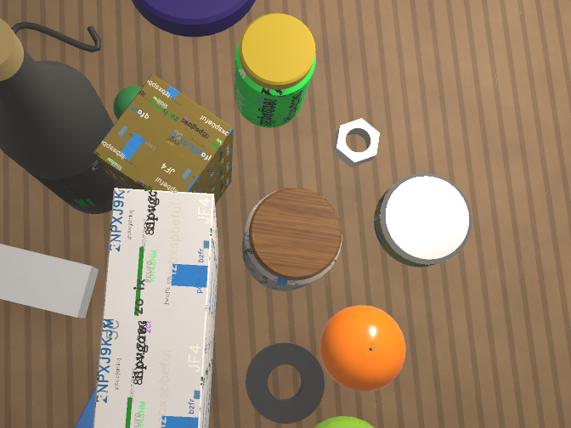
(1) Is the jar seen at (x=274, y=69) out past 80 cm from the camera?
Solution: no
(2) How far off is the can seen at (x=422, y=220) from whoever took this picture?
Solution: 61.7 cm
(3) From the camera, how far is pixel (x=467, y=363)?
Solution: 63.3 cm
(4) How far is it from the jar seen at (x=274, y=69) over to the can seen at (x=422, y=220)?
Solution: 19.6 cm
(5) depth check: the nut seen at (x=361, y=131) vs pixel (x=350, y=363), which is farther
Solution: the nut seen at (x=361, y=131)
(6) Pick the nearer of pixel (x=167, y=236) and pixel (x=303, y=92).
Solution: pixel (x=167, y=236)
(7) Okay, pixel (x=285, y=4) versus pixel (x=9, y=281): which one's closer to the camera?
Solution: pixel (x=9, y=281)
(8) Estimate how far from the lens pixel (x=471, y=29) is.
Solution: 69.2 cm
